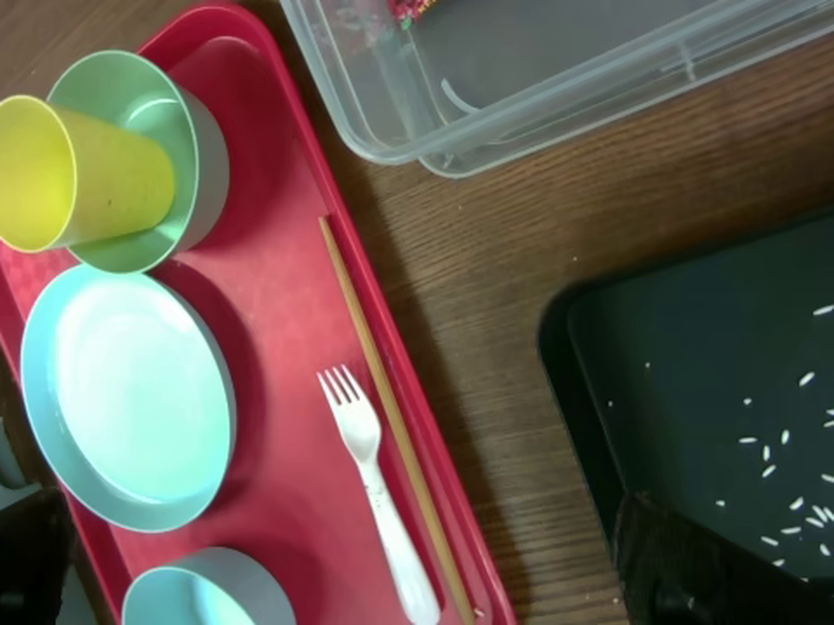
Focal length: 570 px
For the fingertips to be even with the yellow cup located at 75,176, the arm must advance 192 millimetres.
The move that takes the tool tip to the light blue bowl located at 230,596, in its own frame, is 67 millimetres to the left, 218 millimetres down and 158 millimetres forward.
For pointing at the yellow cup located at 75,176, the required shift in the wrist image is up.
